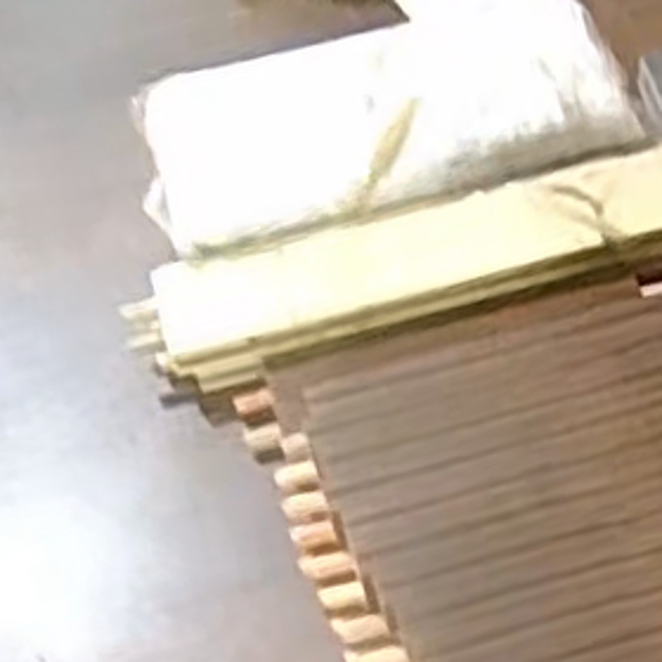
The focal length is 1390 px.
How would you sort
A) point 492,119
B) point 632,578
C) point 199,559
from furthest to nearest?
point 492,119
point 199,559
point 632,578

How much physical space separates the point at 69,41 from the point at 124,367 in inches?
9.88

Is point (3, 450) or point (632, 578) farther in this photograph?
point (3, 450)

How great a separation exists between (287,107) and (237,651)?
0.869 feet

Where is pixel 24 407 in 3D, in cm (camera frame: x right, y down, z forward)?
(-14.0, 3.6, 65.3)

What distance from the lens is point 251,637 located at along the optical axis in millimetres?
564

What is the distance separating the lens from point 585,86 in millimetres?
661

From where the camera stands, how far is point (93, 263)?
2.311ft

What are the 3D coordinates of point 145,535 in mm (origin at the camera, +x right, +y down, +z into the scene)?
(-80, 88, 601)

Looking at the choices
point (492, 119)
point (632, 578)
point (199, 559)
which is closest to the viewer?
point (632, 578)

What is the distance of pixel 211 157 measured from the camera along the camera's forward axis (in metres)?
0.67

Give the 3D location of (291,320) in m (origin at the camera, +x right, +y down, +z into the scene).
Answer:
(-0.017, -0.005, 0.632)

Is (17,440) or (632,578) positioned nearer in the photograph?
(632,578)

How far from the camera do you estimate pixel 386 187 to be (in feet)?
2.13

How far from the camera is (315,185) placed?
2.163ft

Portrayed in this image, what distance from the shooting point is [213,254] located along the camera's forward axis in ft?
2.15

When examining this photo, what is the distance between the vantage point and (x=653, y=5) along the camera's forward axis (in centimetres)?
77.3

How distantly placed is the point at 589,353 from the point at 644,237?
0.10 meters

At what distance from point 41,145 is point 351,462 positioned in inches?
12.69

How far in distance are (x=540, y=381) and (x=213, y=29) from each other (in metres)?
0.36

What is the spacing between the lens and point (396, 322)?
631 millimetres

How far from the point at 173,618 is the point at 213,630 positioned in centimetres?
1.8
